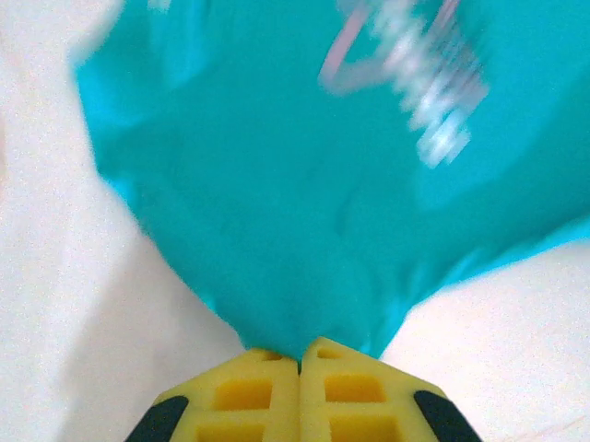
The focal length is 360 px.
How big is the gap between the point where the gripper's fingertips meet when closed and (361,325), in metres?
0.14

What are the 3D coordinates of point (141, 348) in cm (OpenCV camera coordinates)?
(-8.6, 7.2, 20.2)

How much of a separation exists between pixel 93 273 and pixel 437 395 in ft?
0.65

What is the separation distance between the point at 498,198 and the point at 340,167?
13.3 centimetres

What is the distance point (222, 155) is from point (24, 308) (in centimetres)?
14.0

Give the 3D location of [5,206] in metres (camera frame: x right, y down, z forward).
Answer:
(-0.163, -0.008, 0.201)

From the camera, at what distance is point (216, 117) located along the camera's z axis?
0.791 feet

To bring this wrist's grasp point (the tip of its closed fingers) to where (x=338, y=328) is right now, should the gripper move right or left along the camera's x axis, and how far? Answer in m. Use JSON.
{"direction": "right", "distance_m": 0.025}

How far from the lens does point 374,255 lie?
24.4cm

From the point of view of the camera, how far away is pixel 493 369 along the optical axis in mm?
254

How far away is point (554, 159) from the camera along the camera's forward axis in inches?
12.09

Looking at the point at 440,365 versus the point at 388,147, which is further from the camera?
the point at 388,147

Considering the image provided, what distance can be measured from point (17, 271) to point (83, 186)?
0.06 metres

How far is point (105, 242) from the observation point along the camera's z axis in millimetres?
210

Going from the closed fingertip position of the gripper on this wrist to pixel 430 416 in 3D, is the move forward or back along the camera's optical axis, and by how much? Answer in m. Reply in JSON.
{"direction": "back", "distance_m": 0.037}

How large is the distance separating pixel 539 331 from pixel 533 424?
0.211 feet

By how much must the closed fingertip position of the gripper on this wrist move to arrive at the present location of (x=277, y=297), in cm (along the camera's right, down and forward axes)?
(-1.3, 1.2, 12.7)

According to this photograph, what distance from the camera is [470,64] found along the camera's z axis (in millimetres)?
313

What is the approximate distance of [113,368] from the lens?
0.20 m

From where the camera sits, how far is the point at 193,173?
227mm

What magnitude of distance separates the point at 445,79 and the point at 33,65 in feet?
0.98

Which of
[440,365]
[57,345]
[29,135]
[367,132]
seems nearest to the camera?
[57,345]

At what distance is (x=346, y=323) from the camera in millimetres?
226

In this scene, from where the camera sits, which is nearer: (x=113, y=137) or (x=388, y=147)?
(x=113, y=137)

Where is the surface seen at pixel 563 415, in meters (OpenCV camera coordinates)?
(0.194, 0.141, 0.260)

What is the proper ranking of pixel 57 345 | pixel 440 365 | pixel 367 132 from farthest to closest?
pixel 367 132 > pixel 440 365 > pixel 57 345

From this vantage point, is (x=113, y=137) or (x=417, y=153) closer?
(x=113, y=137)
